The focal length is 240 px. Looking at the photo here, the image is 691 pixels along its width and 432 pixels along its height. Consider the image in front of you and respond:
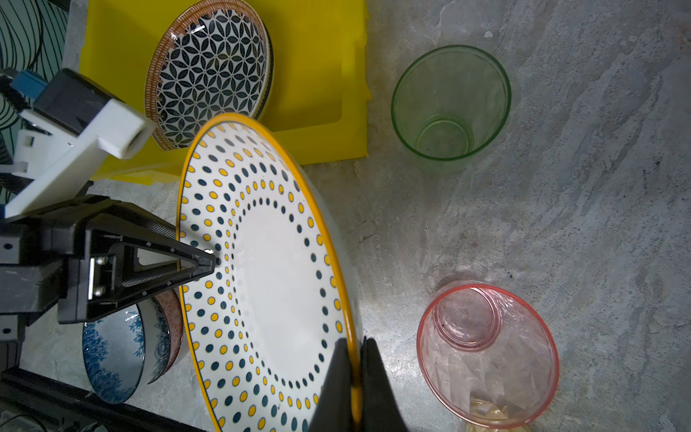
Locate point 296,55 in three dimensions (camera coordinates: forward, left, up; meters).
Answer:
(0.330, 0.080, 0.200)

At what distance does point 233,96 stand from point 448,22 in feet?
0.936

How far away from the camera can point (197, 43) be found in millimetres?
349

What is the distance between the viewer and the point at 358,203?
0.942 ft

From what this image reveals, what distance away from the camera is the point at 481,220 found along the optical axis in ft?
0.812

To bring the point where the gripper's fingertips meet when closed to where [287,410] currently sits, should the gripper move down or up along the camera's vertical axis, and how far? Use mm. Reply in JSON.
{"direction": "down", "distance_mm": 75}

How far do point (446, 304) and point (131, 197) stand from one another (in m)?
0.506

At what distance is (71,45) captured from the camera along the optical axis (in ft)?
1.643

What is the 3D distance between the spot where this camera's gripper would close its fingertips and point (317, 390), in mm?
75

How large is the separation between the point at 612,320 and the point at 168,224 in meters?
0.389

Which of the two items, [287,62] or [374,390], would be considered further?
[287,62]

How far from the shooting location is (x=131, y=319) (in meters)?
0.303

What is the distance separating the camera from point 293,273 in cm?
15.5

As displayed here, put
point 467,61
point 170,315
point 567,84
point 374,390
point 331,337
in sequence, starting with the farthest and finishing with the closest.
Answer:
1. point 170,315
2. point 567,84
3. point 467,61
4. point 331,337
5. point 374,390

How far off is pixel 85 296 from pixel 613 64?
0.458m

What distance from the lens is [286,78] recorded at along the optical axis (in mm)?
332

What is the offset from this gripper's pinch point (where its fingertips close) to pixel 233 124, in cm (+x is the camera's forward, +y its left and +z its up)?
(4.2, 6.7, 9.7)

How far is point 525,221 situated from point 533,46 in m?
0.169

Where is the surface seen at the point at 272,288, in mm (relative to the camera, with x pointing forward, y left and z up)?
(173, 59, -50)

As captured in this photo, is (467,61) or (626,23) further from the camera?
(626,23)

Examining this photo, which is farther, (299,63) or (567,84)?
(299,63)

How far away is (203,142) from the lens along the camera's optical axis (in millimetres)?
159

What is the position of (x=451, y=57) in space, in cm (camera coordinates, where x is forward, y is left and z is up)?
(18.8, -7.5, 11.3)

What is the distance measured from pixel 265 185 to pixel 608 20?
0.346 m

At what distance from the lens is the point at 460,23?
27.3 cm

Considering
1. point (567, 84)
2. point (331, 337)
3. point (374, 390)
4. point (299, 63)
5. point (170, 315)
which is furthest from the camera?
point (299, 63)

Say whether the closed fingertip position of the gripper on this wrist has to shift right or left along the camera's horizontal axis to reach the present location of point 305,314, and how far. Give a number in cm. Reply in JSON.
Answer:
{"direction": "left", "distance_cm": 3.0}
